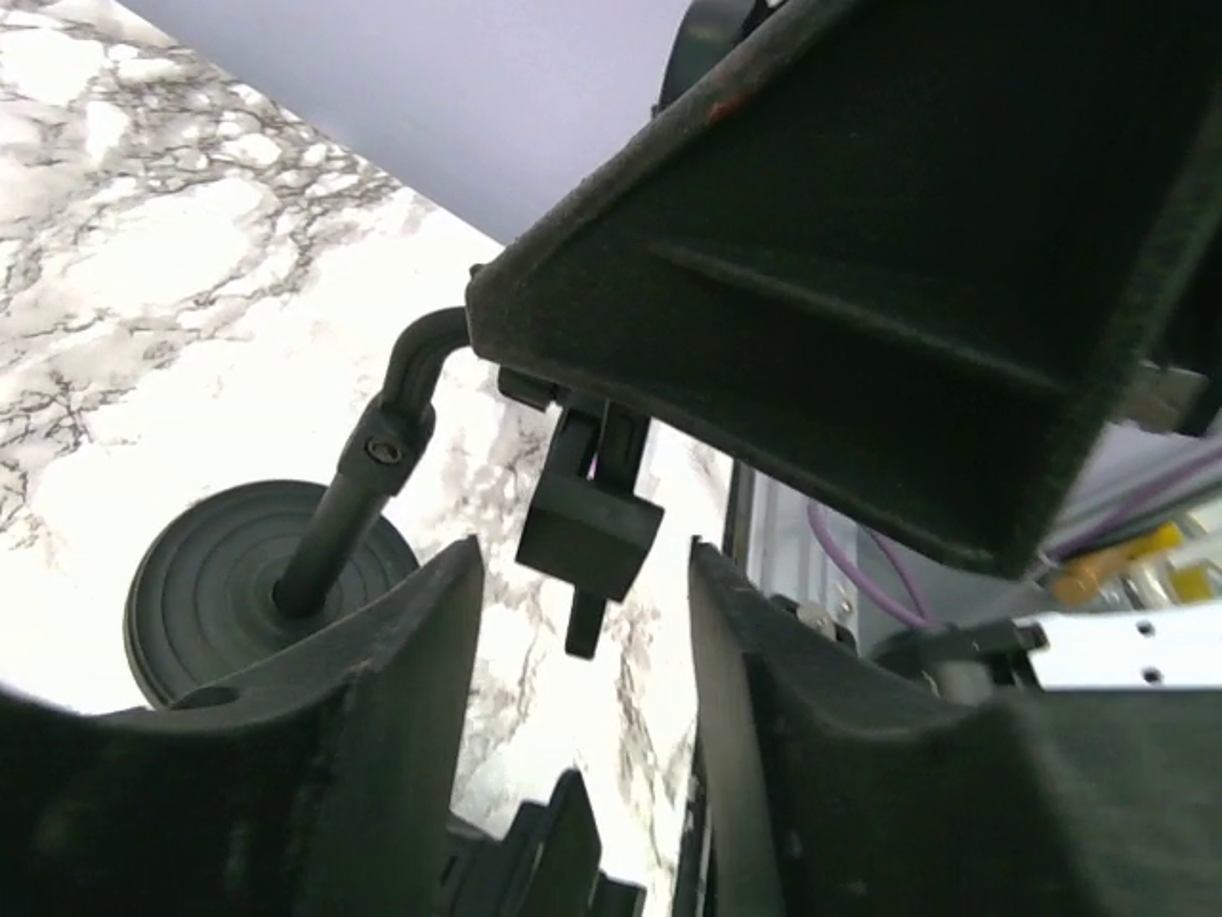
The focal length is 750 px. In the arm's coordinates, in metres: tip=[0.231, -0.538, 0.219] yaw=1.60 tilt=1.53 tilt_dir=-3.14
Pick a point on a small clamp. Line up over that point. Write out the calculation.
Small clamp: pixel (594, 545)
Where the gripper would land: (584, 561)
Gap right in the image ~ -0.004 m
Gap up in the image ~ -0.004 m
Image right, in the arm's axes = (cos(yaw), sin(yaw)) = (cos(1.60), sin(1.60)) = (-0.029, 1.000)
Image up, in the arm's axes = (-sin(yaw), cos(yaw)) = (-1.000, -0.029)
Move = gap right * image right + gap up * image up = -0.004 * (-0.029, 1.000) + (-0.004) * (-1.000, -0.029) = (0.004, -0.004) m
New position = tip + move = (0.231, -0.538) + (0.004, -0.004) = (0.235, -0.542) m
Length of the move = sqrt(0.004**2 + (-0.004)**2) = 0.006 m
Lined up before the move (within 0.02 m)? 0.006 < 0.02, so yes
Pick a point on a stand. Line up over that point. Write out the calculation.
Stand: pixel (365, 488)
Where the gripper would land: (584, 561)
Gap right in the image ~ -0.035 m
Gap up in the image ~ 0.047 m
Image right, in the arm's axes = (cos(yaw), sin(yaw)) = (cos(1.60), sin(1.60)) = (-0.029, 1.000)
Image up, in the arm's axes = (-sin(yaw), cos(yaw)) = (-1.000, -0.029)
Move = gap right * image right + gap up * image up = -0.035 * (-0.029, 1.000) + 0.047 * (-1.000, -0.029) = (-0.046, -0.036) m
New position = tip + move = (0.231, -0.538) + (-0.046, -0.036) = (0.185, -0.574) m
Length of the move = sqrt((-0.046)**2 + (-0.036)**2) = 0.058 m
Lined up before the move (within 0.02 m)? 0.058 >= 0.02, so no
